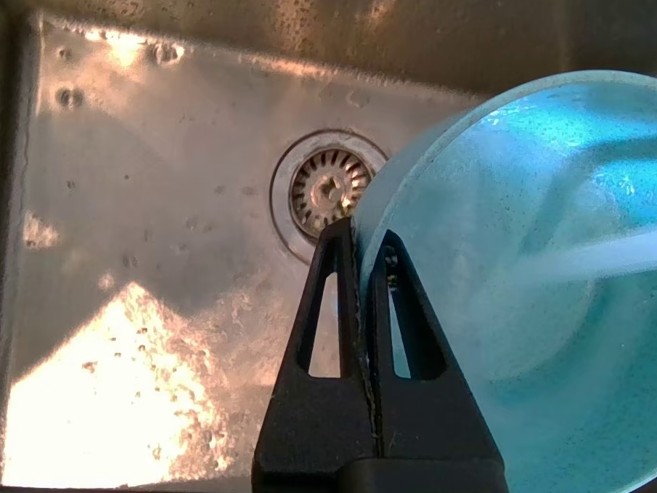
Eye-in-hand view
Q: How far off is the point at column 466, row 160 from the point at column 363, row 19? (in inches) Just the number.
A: 7.3
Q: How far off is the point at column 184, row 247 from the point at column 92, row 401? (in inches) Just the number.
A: 4.7
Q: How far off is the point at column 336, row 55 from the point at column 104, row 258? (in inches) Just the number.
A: 8.8
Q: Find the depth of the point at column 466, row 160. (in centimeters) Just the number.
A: 17.6
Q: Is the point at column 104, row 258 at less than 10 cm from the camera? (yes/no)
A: No.
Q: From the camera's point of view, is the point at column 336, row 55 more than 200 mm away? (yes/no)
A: Yes.
